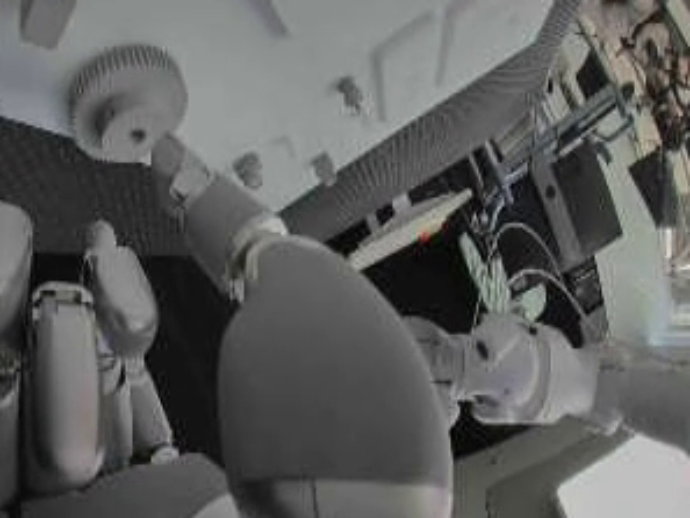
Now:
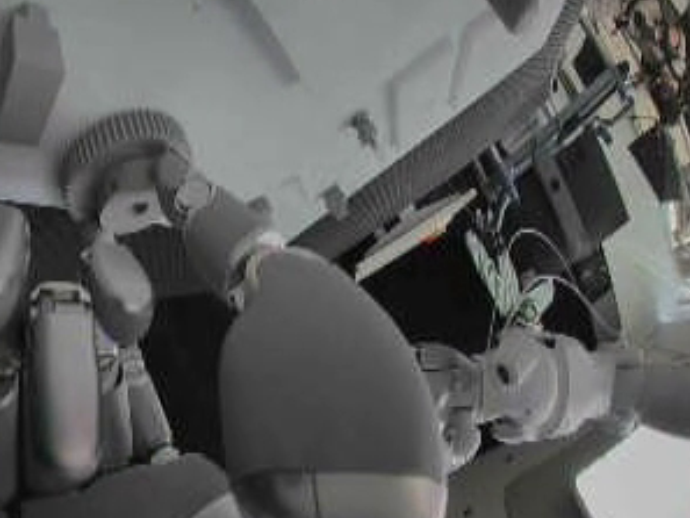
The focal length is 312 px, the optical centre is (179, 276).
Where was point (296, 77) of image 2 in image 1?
[284, 32]
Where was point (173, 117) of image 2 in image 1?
[169, 54]
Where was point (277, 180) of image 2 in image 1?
[267, 136]
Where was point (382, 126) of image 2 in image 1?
[369, 97]
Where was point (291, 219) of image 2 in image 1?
[281, 181]
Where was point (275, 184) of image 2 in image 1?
[264, 141]
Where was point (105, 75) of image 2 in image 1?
[114, 8]
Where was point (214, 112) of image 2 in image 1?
[208, 56]
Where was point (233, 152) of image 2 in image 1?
[225, 99]
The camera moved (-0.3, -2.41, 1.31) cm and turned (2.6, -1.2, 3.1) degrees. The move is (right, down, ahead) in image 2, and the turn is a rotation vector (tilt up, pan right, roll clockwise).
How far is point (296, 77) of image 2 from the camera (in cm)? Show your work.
In image 1: (284, 32)
Lens distortion: too large to triangulate
Depth ≈ 12.9 cm
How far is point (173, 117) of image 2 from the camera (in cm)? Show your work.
In image 1: (169, 54)
Lens distortion: too large to triangulate
Depth ≈ 12.6 cm
